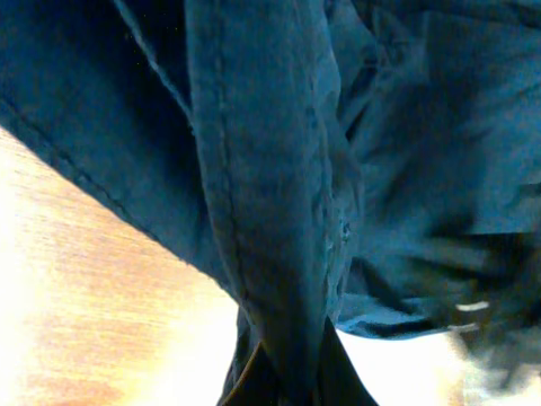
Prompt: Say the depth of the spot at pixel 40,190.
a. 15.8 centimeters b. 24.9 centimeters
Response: b

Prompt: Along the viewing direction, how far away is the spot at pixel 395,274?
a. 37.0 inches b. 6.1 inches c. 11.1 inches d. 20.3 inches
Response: c

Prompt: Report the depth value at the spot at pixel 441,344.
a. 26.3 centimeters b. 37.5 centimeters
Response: b

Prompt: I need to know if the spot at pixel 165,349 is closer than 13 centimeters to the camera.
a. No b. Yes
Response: a

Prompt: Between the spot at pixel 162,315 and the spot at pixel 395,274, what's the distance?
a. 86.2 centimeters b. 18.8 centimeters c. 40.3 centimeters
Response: b

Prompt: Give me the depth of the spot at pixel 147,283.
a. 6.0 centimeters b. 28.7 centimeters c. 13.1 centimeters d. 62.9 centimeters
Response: b

